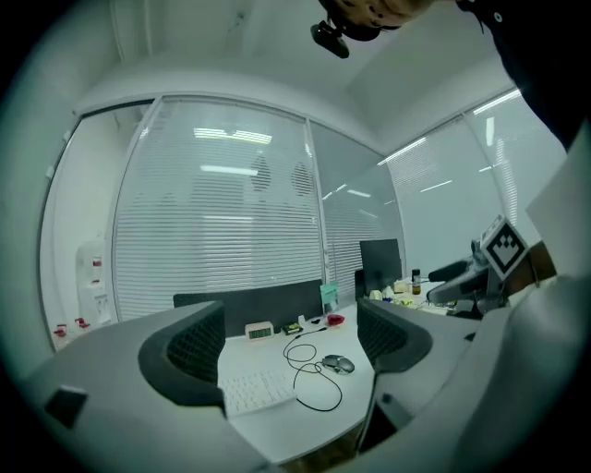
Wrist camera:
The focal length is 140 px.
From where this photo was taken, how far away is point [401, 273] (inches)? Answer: 50.0 inches.
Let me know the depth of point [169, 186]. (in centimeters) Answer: 62.4 centimeters.
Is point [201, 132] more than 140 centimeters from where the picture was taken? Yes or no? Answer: No.
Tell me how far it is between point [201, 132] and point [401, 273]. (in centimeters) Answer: 219.9 centimeters.
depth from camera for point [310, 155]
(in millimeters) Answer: 1100 millimeters.
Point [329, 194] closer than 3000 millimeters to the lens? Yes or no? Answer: Yes.
